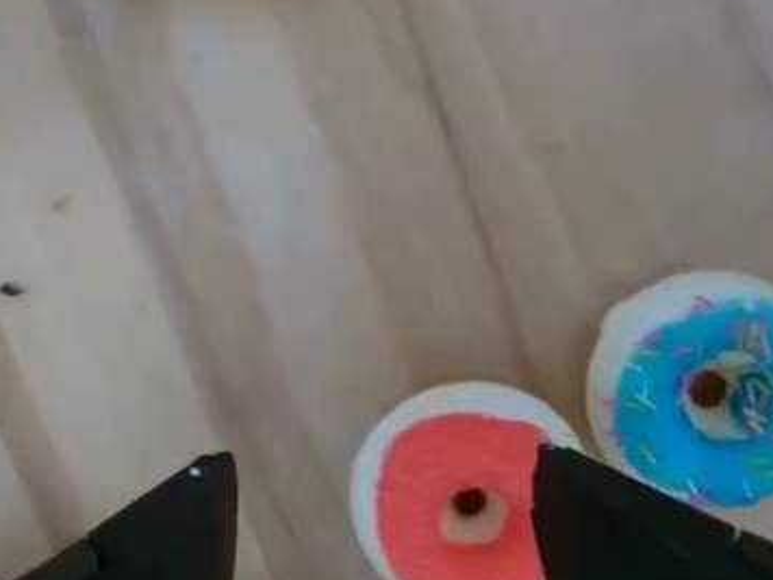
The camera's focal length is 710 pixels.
Work out where to send the fingers, relative to themselves, to reach the pink donut at (x=461, y=524).
0.020 meters right, 0.029 meters down and 0.027 meters forward
How far does the blue sprinkled donut at (x=717, y=394) sit from the gripper fingertips?
0.079 meters
